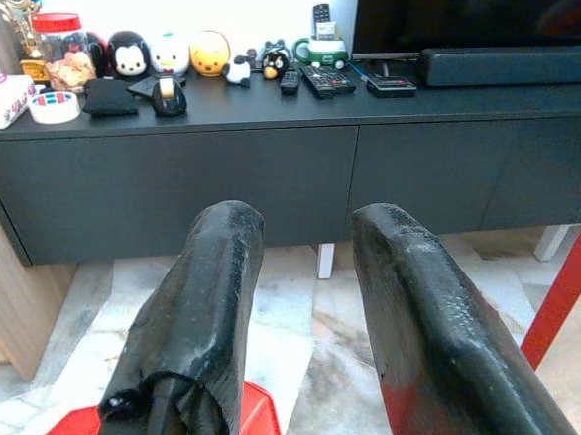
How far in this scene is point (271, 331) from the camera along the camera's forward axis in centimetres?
108.3

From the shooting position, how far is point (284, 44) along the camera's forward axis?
1.122 m

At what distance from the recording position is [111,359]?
992 millimetres

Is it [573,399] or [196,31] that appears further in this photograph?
[196,31]

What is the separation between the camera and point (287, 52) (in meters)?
1.058

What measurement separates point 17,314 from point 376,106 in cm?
94.9

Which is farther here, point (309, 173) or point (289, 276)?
point (289, 276)

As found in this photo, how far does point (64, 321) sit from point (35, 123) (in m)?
0.573

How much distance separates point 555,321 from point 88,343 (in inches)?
42.17

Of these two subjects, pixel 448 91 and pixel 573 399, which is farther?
pixel 448 91

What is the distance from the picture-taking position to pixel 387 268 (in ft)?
0.235

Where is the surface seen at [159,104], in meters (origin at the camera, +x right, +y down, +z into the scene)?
(-0.275, -0.236, 0.817)

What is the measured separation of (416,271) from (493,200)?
1.107 meters

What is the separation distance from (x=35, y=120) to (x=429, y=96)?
872mm

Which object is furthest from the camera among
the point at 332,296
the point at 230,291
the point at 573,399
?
the point at 332,296

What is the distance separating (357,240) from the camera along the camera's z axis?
9.6cm

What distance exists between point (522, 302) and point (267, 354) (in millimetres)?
763

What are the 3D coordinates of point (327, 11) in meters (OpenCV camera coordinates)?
(0.100, -0.567, 1.087)

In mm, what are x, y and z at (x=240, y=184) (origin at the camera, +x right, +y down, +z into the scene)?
(-116, -75, 896)

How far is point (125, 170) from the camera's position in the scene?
83.2 cm

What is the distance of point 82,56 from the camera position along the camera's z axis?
90.8 cm

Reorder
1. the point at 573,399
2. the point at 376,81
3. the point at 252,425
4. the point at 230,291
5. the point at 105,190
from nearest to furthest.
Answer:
the point at 230,291, the point at 573,399, the point at 252,425, the point at 105,190, the point at 376,81

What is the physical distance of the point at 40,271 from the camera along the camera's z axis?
99.9 centimetres
